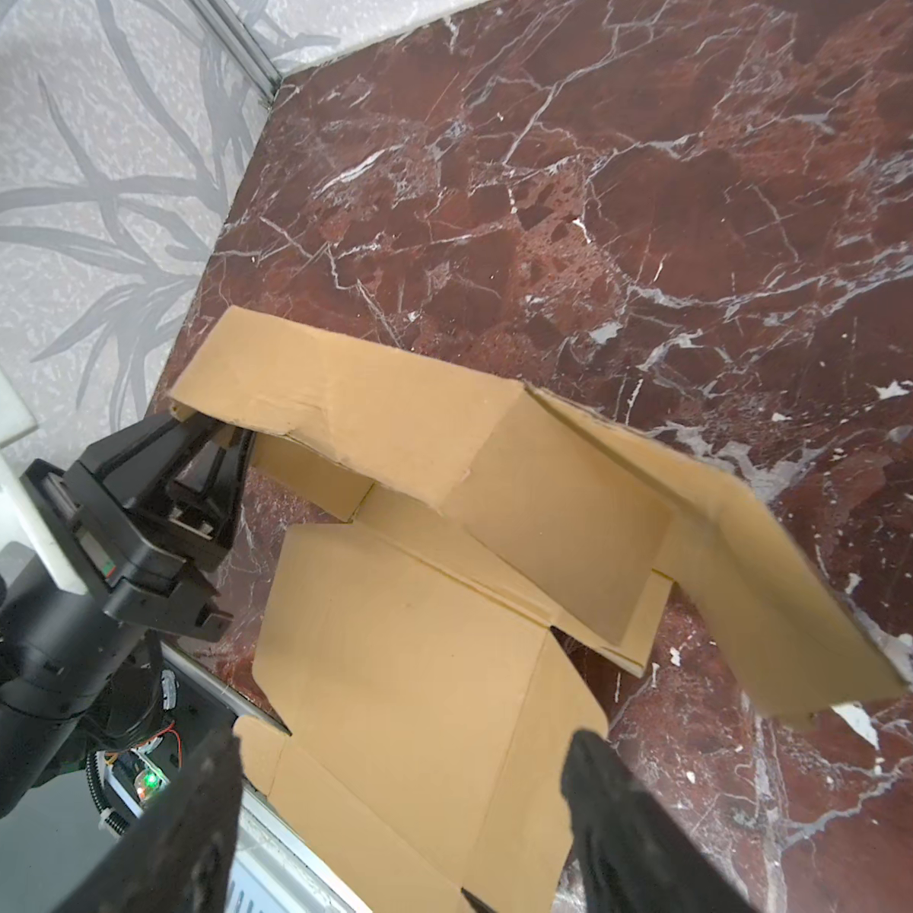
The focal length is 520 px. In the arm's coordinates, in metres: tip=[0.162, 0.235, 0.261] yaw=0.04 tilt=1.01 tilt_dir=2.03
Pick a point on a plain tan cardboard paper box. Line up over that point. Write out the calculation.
Plain tan cardboard paper box: at (529, 521)
Where the gripper would land: (635, 717)
Error right in the image ~ 0.014 m (measured parallel to the ground, though from here the point appears left of the landing spot)
Error up in the image ~ 0.052 m
Image right, in the arm's axes = (cos(yaw), sin(yaw)) = (cos(0.04), sin(0.04)) = (0.999, 0.040)
Image up, in the arm's axes = (-sin(yaw), cos(yaw)) = (-0.040, 0.999)
Move = error right * image right + error up * image up = 0.014 * (0.999, 0.040) + 0.052 * (-0.040, 0.999) = (0.012, 0.053) m
Target = tip + move = (0.162, 0.235) + (0.012, 0.053) = (0.174, 0.288) m
Length of the move = sqrt(0.012**2 + 0.053**2) = 0.054 m
Lined up already (within 0.02 m)? 0.054 >= 0.02, so no
